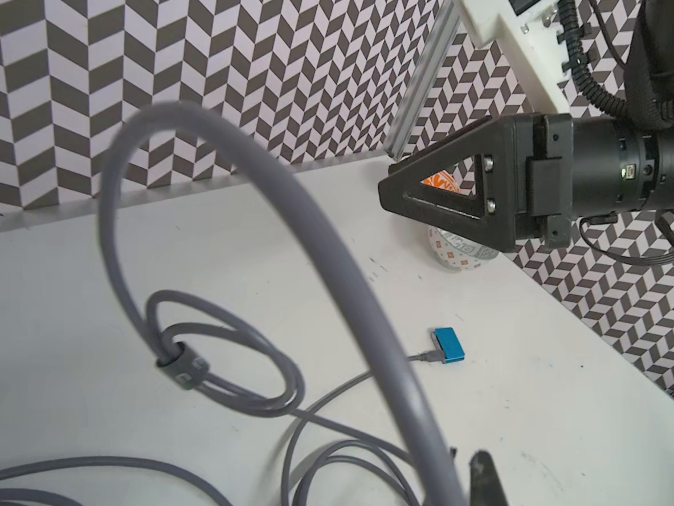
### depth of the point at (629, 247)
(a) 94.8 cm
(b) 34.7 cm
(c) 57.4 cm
c

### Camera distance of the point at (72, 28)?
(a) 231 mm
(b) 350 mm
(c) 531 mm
b

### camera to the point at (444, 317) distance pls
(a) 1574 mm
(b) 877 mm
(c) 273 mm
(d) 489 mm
d

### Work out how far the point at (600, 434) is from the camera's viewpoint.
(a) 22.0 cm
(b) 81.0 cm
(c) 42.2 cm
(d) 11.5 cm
c

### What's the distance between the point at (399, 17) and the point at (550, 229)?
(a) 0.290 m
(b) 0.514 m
b

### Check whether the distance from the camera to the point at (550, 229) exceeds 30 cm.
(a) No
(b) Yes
a

